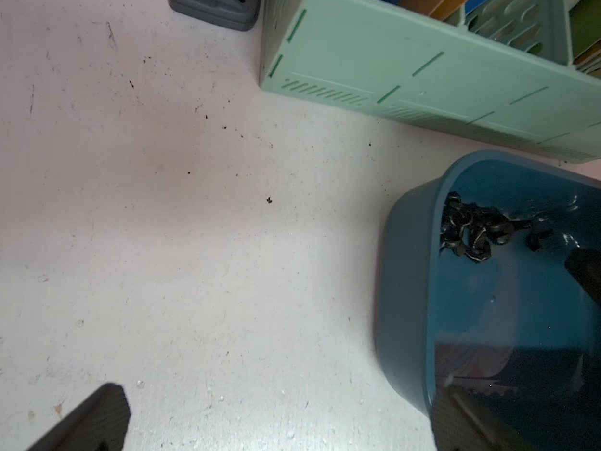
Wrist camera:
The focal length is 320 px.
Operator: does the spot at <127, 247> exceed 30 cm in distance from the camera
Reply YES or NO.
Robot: NO
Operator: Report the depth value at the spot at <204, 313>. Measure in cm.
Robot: 19.2
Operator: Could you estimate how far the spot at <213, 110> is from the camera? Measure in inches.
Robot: 8.0
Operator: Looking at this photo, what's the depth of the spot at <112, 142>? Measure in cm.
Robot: 18.1
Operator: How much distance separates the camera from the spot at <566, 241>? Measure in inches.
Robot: 12.4
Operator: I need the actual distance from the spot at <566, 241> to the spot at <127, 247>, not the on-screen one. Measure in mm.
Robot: 368
